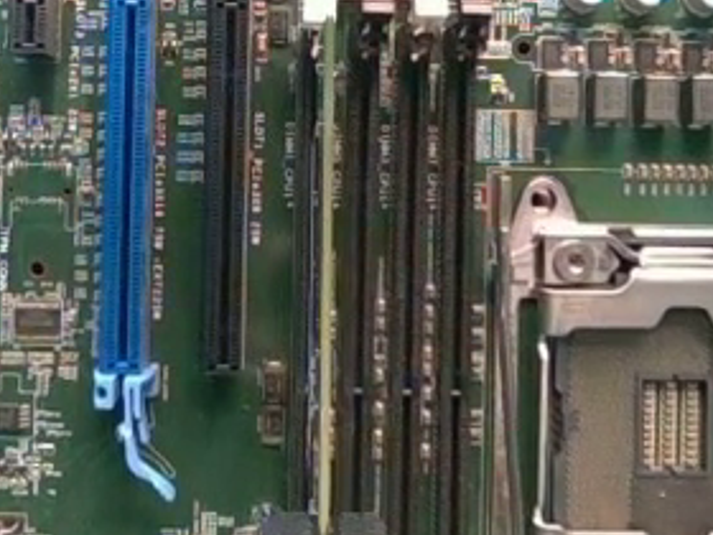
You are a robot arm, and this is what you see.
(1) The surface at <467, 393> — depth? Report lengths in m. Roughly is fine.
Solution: 0.22 m
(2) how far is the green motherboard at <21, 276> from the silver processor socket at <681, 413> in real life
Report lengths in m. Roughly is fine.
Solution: 0.14 m
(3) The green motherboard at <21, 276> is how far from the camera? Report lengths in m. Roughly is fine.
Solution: 0.21 m
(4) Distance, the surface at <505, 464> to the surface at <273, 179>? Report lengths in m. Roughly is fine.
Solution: 0.08 m
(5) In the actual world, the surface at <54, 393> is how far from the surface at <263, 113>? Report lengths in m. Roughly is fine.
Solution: 0.07 m
